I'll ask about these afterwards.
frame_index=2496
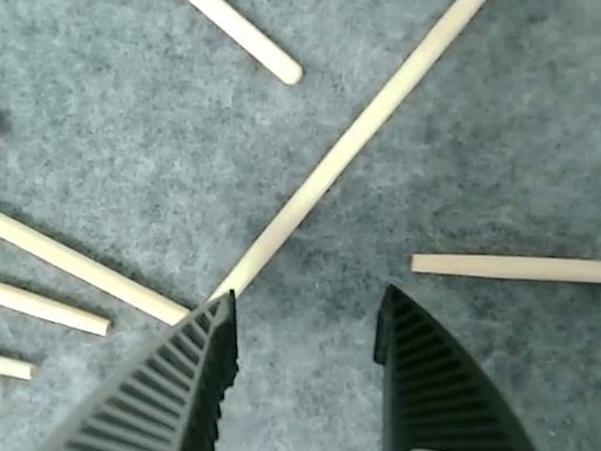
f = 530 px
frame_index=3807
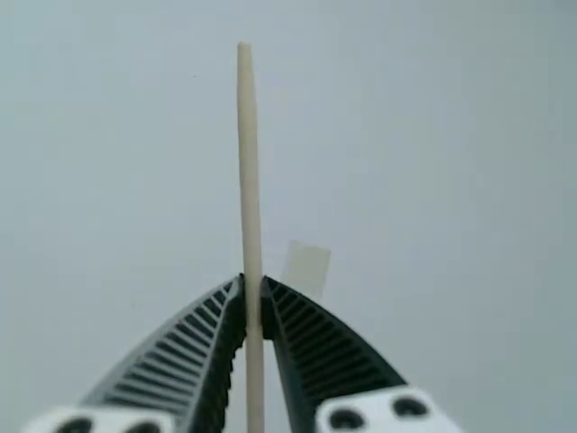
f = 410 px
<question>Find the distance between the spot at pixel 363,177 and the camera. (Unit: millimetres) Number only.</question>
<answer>509</answer>
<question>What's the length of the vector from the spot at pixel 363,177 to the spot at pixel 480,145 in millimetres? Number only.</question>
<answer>171</answer>
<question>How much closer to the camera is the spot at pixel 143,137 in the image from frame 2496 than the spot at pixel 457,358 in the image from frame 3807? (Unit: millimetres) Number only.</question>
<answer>395</answer>
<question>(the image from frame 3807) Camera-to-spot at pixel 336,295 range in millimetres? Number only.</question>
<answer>498</answer>
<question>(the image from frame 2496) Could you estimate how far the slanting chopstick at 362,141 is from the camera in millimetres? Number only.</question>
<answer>133</answer>
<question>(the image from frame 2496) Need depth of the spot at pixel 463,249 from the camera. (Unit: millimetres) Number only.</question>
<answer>135</answer>
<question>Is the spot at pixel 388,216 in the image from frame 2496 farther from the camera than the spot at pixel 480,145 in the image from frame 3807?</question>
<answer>no</answer>
